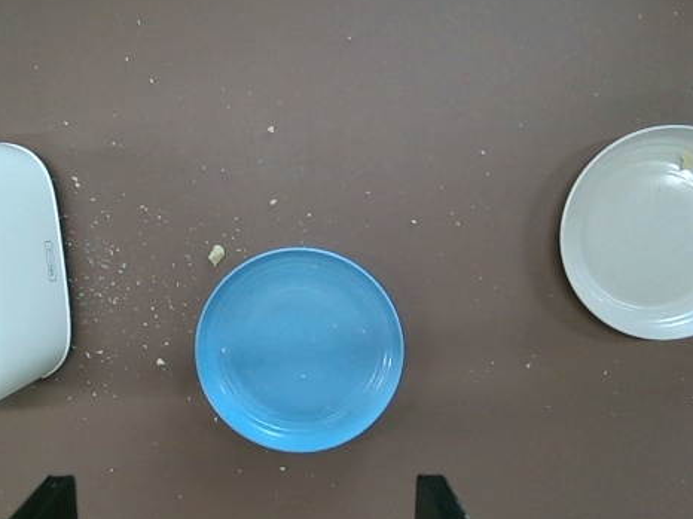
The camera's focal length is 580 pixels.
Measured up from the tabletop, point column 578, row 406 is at 0cm.
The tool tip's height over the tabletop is 40cm.
